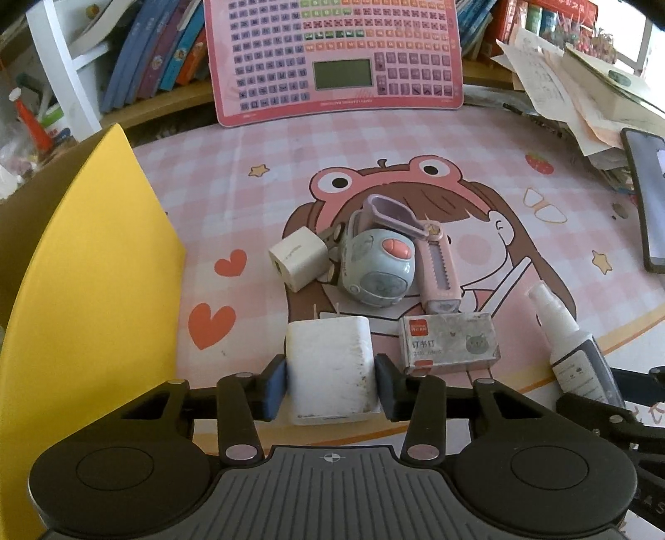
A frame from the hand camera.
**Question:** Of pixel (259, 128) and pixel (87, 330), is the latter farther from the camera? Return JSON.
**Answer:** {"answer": false}

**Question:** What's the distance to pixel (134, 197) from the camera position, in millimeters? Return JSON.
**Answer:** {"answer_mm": 146}

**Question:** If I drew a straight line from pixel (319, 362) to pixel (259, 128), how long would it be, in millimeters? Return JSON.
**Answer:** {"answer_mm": 299}

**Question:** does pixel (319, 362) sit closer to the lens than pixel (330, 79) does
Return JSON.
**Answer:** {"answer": true}

